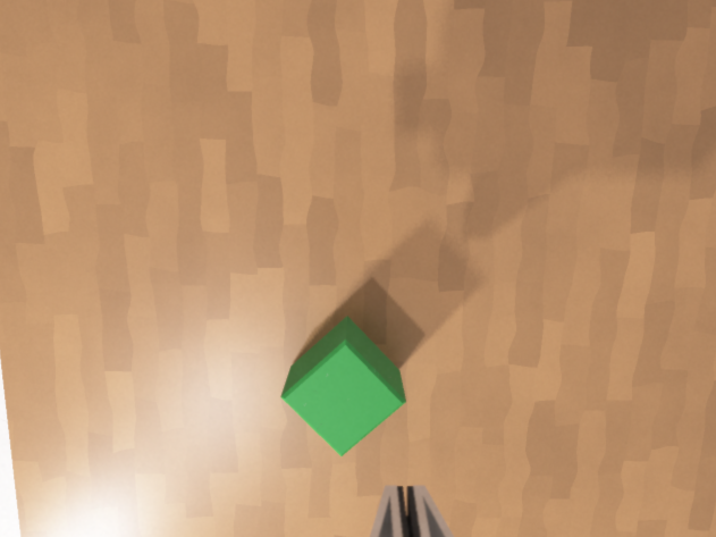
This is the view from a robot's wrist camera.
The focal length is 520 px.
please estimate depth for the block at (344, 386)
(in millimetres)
204
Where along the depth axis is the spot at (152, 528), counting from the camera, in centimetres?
25.6
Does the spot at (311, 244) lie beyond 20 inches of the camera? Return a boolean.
false
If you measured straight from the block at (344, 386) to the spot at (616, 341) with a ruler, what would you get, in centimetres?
12.8
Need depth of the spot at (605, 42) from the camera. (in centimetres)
21.3
